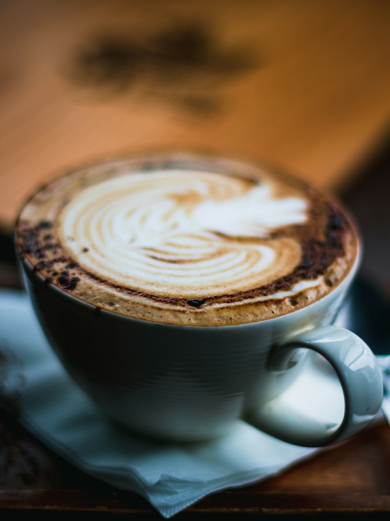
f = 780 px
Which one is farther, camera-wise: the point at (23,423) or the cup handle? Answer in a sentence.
Between the point at (23,423) and the cup handle, the greater distance from the camera belongs to the point at (23,423).
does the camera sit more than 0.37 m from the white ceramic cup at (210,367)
Nope.
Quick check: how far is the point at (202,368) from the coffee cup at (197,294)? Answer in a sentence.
Going straight from the point at (202,368) to the coffee cup at (197,294) covers 0.021 m.
